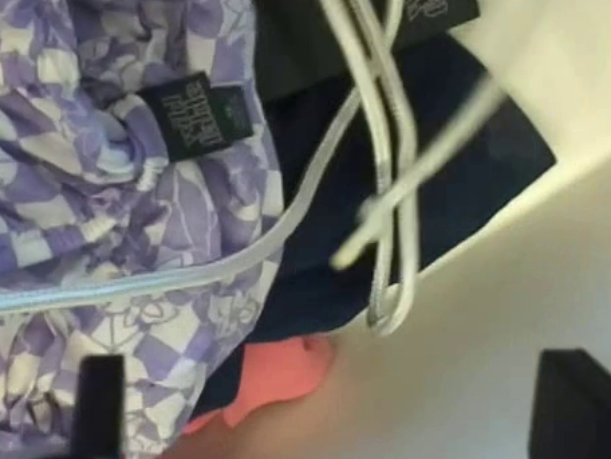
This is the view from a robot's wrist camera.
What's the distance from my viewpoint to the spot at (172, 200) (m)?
Looks like 0.292 m.
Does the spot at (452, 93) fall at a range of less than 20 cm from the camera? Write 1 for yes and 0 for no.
0
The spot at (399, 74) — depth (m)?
About 0.374 m from the camera.
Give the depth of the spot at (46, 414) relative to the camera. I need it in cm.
Roughly 29.4 cm from the viewpoint.
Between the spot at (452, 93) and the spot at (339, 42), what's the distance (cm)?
Looks like 6.0 cm.
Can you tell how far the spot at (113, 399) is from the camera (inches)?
Its depth is about 5.5 in.
